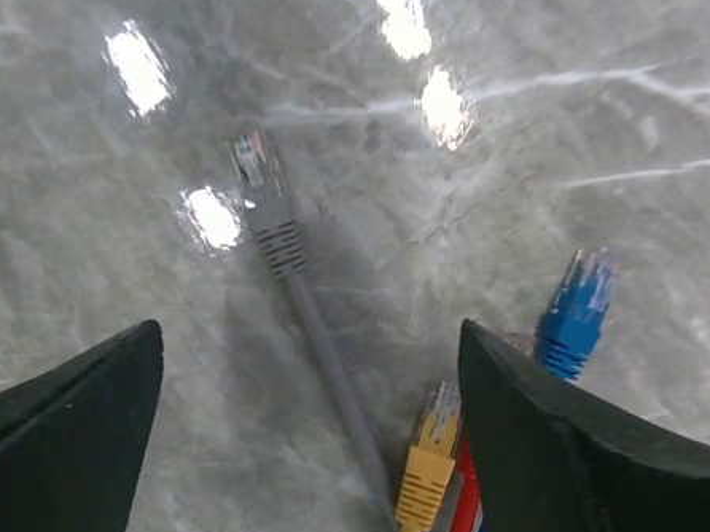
Question: For the quickest grab of the blue plug at (573, 319), should the gripper parked at the left or right edge of the picture be used?
Answer: right

Question: From which side of the photo should a sideways-moving cover start so that the blue plug at (573, 319) stays visible longer than the yellow plug at (432, 454), right or left?
Answer: left

